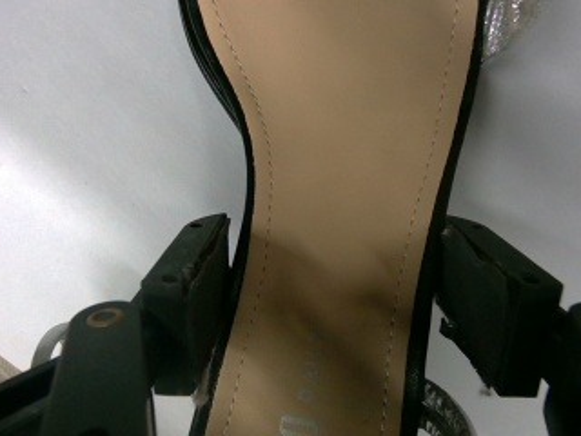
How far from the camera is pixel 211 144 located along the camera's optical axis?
0.421 ft

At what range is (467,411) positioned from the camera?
13.5 cm

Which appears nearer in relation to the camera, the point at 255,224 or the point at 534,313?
the point at 534,313

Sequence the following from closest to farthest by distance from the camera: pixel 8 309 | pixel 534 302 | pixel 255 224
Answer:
pixel 534 302
pixel 255 224
pixel 8 309

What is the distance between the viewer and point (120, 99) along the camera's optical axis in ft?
0.421

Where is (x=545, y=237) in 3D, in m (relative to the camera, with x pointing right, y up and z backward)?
(0.081, -0.006, -0.124)

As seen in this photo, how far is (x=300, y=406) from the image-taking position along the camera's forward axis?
92 mm

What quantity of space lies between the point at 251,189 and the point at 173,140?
44 mm

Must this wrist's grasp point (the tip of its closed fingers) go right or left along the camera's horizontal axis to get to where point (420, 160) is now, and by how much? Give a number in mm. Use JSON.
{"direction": "right", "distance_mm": 22}

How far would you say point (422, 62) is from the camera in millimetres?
102

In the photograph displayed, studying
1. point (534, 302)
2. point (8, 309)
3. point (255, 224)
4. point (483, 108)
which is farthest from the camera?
point (8, 309)

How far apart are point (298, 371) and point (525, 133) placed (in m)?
0.098

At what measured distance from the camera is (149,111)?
0.421ft

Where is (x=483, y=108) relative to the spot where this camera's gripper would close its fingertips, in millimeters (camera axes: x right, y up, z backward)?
(49, 40, -7)

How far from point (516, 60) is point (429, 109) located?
1.58 inches

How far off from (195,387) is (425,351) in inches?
1.96

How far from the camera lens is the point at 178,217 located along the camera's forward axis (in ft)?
0.436

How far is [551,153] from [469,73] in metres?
0.041

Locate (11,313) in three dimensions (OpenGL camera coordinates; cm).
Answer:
(-10.1, -3.5, -14.4)

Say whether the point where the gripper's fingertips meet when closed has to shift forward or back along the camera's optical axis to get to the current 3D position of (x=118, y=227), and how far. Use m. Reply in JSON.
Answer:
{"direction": "forward", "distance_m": 0.023}

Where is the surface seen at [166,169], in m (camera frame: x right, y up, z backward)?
(-0.041, 0.016, -0.131)

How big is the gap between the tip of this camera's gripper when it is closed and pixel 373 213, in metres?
0.018

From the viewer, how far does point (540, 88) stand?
117mm

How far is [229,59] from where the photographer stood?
0.106m

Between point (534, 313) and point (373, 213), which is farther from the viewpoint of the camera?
point (373, 213)

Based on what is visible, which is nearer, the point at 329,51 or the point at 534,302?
the point at 534,302

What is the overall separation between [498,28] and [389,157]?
0.044 meters
